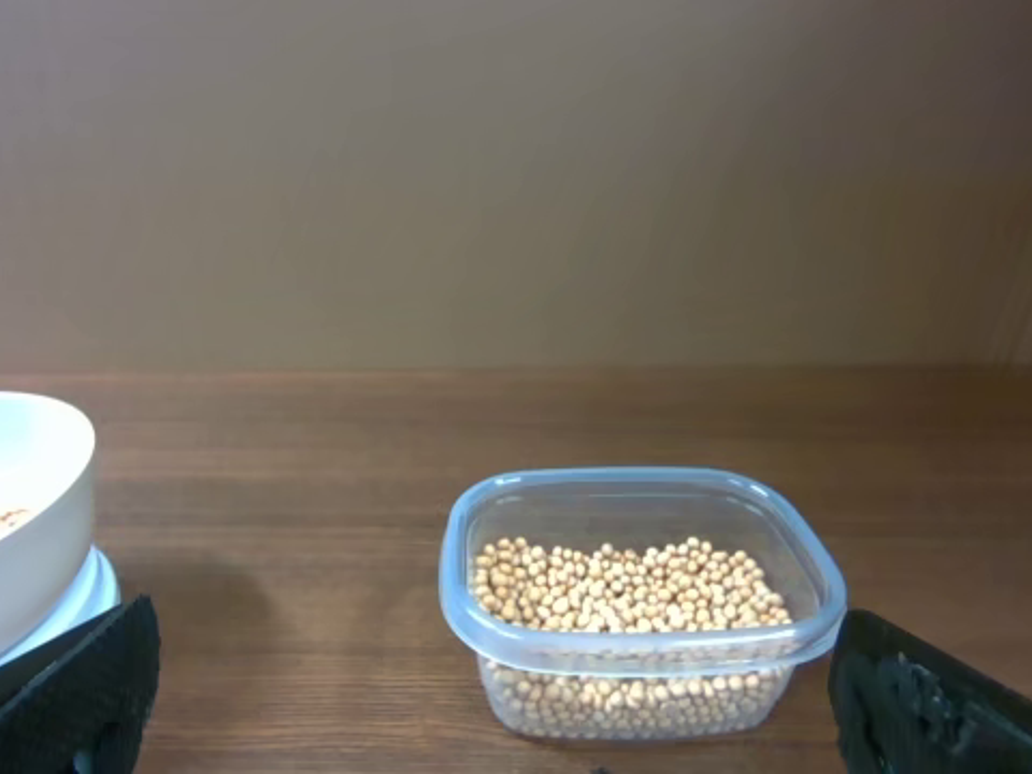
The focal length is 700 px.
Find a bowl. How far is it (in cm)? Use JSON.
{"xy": [682, 684], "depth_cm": 26.4}
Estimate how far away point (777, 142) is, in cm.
56.4
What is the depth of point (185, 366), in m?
0.627
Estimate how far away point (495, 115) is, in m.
0.546
